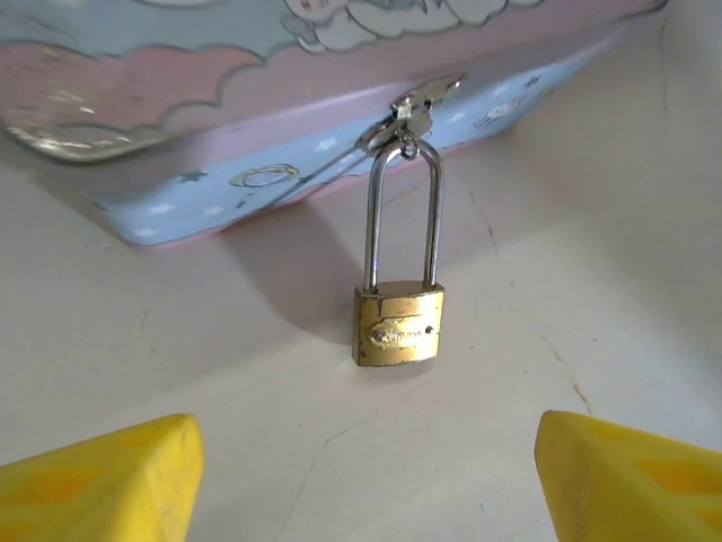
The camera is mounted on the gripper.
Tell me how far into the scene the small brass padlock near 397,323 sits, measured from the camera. Around 144 mm.
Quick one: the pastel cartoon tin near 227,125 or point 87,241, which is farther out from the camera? I think point 87,241.
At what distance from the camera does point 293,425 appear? It's roughly 146 mm from the lens.
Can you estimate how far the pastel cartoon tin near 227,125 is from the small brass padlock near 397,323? It's about 84 mm.
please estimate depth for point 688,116 That's 231 mm.
